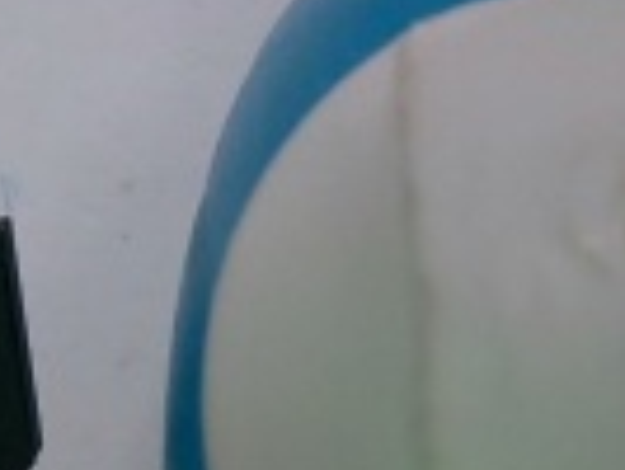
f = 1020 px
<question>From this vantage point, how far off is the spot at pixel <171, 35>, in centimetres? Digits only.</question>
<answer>25.8</answer>
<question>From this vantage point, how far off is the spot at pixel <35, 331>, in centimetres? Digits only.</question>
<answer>24.0</answer>
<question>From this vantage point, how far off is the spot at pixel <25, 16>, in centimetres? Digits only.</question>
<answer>26.5</answer>
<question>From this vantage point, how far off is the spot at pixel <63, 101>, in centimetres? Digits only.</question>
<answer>25.6</answer>
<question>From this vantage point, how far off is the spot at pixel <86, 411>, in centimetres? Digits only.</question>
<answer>23.2</answer>
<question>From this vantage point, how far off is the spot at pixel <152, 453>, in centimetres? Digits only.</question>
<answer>22.8</answer>
